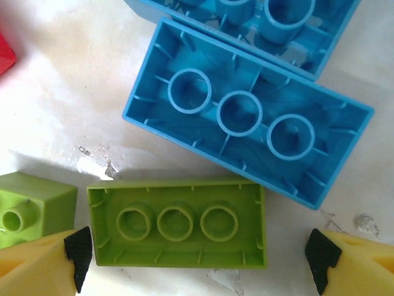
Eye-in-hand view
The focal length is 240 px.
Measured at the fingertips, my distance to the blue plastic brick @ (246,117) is 0.05 meters.
